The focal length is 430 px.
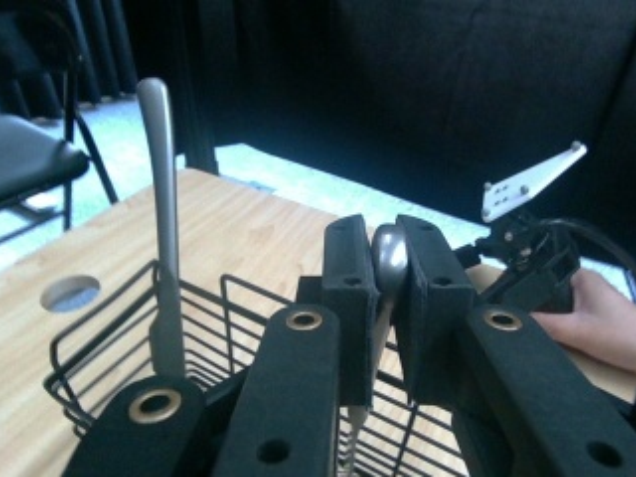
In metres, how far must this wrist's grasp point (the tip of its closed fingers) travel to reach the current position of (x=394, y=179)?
1.311

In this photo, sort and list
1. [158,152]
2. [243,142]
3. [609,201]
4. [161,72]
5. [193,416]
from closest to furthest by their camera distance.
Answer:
1. [193,416]
2. [158,152]
3. [609,201]
4. [161,72]
5. [243,142]

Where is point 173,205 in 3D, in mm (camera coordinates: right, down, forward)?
(-79, -18, 241)

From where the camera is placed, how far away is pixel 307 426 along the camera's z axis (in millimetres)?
52

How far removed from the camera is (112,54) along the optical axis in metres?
2.284

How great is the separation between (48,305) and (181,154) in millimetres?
1200

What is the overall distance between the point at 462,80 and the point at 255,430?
4.000 ft

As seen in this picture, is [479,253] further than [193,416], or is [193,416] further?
[479,253]

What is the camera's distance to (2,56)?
0.772 metres

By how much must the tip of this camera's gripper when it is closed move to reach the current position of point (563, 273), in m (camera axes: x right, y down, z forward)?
(0.182, 0.020, 0.222)

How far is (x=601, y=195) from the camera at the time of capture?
3.526 ft

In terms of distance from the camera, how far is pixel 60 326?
38.0 cm

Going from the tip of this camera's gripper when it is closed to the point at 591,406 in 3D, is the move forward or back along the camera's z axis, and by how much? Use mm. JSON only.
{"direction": "back", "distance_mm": 61}

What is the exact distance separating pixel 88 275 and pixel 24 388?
0.413 ft

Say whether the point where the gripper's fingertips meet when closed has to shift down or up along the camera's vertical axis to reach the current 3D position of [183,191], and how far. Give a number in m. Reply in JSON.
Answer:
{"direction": "up", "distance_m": 0.067}

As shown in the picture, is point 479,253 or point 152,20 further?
point 152,20

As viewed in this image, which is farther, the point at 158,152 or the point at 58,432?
the point at 58,432

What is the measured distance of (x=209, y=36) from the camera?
1.363 meters

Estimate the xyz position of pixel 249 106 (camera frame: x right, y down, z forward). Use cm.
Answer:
(-24.4, -47.3, 155.8)

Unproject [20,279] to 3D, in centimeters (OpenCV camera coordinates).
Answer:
(-28.5, 3.9, 42.5)

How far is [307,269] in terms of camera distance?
450mm

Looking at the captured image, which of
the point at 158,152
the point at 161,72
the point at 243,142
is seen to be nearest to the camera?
the point at 158,152

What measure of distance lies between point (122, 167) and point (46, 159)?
0.952 meters

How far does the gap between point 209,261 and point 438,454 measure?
0.283 m

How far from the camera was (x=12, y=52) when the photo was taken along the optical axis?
0.781 meters

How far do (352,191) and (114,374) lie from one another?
4.655ft

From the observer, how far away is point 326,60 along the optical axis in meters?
1.305
